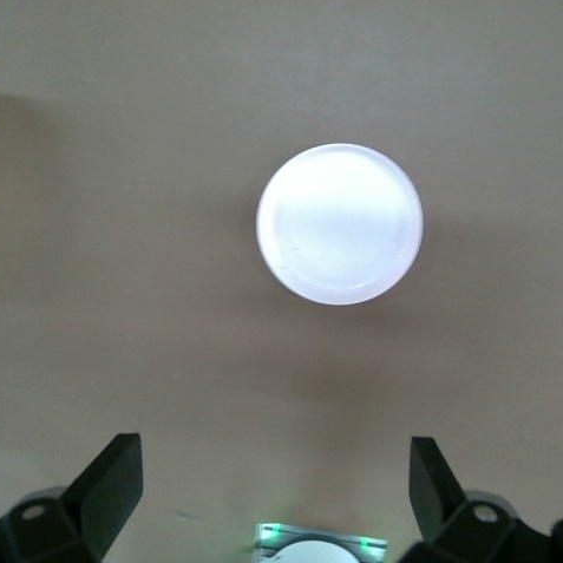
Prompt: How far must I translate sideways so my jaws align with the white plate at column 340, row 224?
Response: 0.049m right

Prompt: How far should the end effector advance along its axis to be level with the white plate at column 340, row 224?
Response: 0.378m

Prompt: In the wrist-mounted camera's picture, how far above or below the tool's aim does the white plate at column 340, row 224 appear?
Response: 0.082m up

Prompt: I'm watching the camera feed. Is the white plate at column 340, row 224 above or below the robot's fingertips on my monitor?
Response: above

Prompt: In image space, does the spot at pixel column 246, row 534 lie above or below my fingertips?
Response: below

